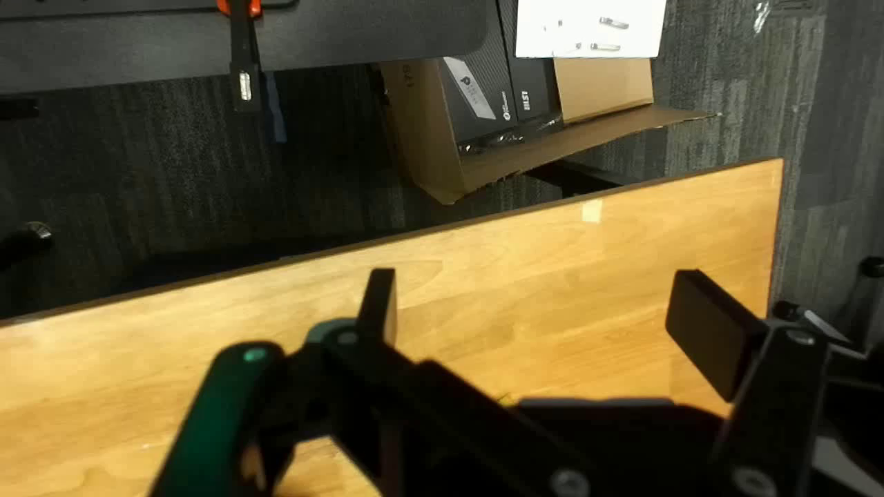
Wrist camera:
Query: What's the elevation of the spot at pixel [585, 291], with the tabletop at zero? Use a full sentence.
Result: Measured up from the tabletop, the spot at pixel [585, 291] is at 0 millimetres.
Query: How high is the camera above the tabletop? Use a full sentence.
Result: The lens's height over the tabletop is 463 millimetres.
